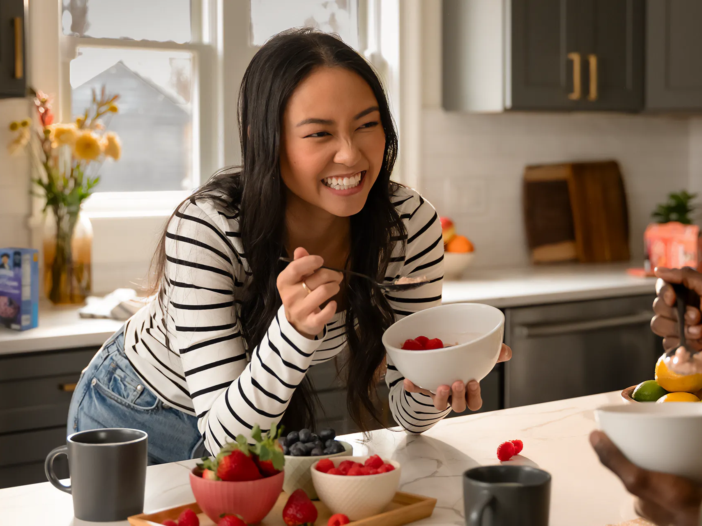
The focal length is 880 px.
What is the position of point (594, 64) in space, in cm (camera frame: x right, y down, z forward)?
(99, -81, 353)

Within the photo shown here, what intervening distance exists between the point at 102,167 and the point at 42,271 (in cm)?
47

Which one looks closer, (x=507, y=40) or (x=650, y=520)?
(x=650, y=520)

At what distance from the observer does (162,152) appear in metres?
3.33

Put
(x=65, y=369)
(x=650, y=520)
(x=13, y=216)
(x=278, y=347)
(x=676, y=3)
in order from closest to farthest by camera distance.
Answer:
(x=650, y=520) < (x=278, y=347) < (x=65, y=369) < (x=13, y=216) < (x=676, y=3)

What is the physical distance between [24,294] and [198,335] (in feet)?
4.05

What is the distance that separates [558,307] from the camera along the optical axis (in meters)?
3.17

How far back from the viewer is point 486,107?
11.5 feet

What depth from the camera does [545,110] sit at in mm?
3469

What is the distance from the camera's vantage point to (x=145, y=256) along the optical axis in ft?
10.6

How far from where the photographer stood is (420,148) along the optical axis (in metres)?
3.65

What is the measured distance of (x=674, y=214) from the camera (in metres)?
3.97

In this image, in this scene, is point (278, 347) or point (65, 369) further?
point (65, 369)

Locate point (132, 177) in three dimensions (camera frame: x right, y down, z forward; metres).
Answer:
(-0.81, -0.32, 3.28)

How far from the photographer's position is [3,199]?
296cm

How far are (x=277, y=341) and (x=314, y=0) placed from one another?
8.21ft

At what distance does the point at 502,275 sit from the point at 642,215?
107 centimetres

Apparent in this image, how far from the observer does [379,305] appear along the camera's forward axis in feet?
5.51

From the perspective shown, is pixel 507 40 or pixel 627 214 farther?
pixel 627 214

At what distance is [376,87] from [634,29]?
7.88 feet

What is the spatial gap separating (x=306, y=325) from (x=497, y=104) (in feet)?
7.54

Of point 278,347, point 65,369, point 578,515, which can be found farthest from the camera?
point 65,369

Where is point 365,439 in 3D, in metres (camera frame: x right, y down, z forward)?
(0.03, 0.30, 1.51)
